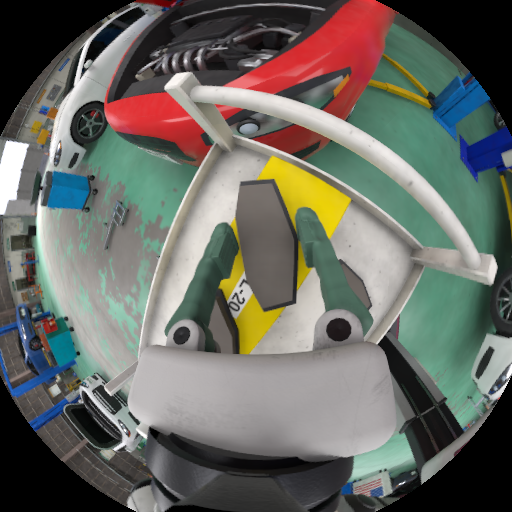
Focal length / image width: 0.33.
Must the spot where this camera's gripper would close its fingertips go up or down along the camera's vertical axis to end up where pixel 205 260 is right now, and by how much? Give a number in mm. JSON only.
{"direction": "down", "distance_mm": 23}

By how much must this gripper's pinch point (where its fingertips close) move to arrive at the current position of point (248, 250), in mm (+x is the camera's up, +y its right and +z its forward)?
(-15, -13, 1)

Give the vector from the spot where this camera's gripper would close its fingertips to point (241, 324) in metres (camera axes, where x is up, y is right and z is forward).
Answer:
(-0.102, -0.025, 0.059)

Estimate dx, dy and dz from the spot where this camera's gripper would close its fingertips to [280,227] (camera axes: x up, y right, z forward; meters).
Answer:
(0.002, 0.011, -0.006)

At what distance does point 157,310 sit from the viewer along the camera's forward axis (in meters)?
0.345

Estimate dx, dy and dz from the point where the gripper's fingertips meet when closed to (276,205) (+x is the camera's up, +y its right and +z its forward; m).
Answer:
(0.019, 0.008, -0.007)

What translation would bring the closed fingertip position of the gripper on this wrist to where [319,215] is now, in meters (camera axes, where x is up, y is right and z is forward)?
(0.022, 0.058, 0.029)

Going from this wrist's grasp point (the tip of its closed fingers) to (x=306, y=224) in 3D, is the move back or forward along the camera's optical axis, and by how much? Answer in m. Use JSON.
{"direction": "back", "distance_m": 0.027}

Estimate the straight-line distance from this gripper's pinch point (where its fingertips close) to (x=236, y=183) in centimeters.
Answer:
18.3

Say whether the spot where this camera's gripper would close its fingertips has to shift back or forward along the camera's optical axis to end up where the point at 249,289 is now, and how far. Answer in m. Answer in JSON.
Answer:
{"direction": "forward", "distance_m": 0.052}

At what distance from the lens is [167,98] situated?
37.3cm

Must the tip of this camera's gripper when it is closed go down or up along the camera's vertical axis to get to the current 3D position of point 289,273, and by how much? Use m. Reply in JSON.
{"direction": "down", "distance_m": 0.033}

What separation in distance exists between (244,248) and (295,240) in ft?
0.139

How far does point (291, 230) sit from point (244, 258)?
0.147 ft

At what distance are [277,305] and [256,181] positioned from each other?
0.111 metres

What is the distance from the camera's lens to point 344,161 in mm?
941

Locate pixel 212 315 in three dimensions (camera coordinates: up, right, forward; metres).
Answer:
(-0.068, -0.050, 0.182)

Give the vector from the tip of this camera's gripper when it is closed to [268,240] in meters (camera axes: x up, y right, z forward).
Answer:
(-0.008, 0.002, -0.003)

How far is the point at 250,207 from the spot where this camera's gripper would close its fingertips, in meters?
0.022

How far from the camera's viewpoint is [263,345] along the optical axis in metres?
0.299
